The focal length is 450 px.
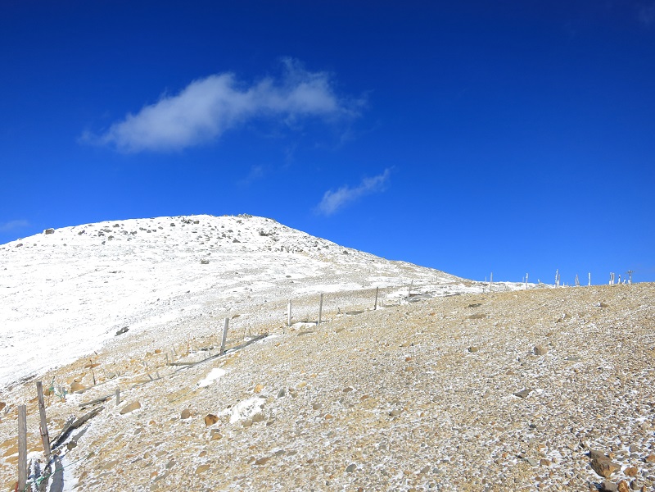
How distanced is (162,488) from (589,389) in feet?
32.5

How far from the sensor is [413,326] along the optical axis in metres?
18.2

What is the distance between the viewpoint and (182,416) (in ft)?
45.2

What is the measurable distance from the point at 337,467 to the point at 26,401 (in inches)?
700

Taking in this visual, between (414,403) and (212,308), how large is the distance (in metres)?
24.8

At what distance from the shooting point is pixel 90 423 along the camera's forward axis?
15.7 metres

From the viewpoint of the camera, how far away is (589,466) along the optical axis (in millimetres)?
7473

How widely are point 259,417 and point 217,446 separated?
1432 millimetres

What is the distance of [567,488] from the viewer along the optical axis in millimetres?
7109

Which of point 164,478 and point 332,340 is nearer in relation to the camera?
point 164,478

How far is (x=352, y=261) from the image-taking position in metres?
59.7

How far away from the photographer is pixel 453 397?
11.1 meters

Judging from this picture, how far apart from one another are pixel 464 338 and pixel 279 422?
7.10 metres

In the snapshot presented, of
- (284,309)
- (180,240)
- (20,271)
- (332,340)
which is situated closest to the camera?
(332,340)

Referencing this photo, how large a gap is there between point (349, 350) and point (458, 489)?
9.00 m

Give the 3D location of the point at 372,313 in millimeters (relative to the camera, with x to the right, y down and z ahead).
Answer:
(2256, 3416, 22672)

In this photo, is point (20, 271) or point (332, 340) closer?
point (332, 340)

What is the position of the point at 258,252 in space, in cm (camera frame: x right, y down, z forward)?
(-931, 94, 6031)

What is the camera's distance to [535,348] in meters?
13.0

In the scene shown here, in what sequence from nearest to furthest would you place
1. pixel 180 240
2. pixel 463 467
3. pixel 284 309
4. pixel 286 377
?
pixel 463 467 < pixel 286 377 < pixel 284 309 < pixel 180 240

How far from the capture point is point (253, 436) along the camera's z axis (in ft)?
38.2

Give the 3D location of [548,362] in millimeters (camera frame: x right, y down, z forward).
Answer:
(5920, 3119, 11984)

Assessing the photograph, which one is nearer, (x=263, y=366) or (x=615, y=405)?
(x=615, y=405)
